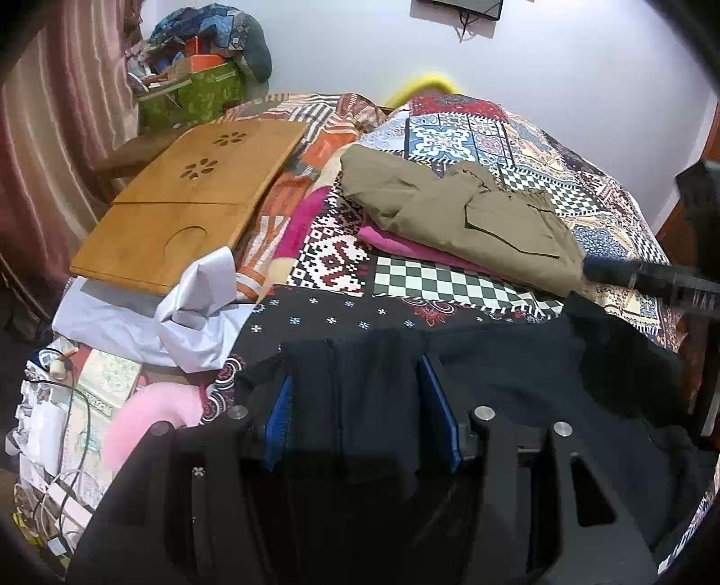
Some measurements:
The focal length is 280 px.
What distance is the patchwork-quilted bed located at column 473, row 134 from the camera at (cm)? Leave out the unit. 47.1
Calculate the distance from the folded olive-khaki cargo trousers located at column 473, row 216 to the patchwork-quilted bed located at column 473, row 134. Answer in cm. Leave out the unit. 34.1
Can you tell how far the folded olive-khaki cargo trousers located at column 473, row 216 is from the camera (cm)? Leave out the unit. 26.3
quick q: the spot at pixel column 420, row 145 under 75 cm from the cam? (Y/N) Y
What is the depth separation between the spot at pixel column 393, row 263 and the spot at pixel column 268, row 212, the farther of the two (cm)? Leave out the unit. 14.4
